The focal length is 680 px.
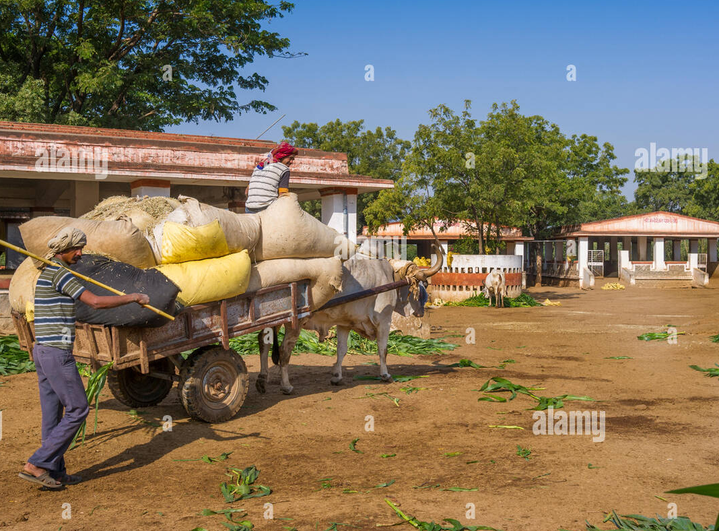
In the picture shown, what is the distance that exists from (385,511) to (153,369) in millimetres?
3779

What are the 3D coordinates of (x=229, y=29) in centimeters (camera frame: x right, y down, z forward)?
(-506, -922, 2680)

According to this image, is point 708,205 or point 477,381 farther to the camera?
point 708,205

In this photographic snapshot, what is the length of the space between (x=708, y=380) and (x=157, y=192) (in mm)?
10662

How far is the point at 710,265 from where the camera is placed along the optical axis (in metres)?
41.7

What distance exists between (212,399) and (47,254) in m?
2.46

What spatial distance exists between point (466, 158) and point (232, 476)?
78.9 feet

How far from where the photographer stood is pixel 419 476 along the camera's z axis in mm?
5587

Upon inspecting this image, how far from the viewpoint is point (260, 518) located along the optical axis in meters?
4.58

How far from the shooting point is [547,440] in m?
6.78

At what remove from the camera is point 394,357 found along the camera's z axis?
41.5 ft

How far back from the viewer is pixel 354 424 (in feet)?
24.6

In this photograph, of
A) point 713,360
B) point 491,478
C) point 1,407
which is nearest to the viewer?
point 491,478

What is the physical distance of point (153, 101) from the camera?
84.5ft

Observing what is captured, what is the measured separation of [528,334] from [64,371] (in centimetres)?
1331

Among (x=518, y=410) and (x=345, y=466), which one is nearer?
(x=345, y=466)

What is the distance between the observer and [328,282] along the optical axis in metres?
8.14

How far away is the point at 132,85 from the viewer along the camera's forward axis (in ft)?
85.0

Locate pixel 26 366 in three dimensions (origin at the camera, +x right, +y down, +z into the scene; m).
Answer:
(-5.06, 1.54, 10.35)

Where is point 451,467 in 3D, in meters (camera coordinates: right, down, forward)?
(0.80, 1.76, 5.86)

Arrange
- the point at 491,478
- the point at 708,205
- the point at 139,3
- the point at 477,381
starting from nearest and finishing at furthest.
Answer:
the point at 491,478 → the point at 477,381 → the point at 139,3 → the point at 708,205

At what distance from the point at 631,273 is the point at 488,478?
37.0 m

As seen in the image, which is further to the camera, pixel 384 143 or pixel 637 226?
pixel 384 143
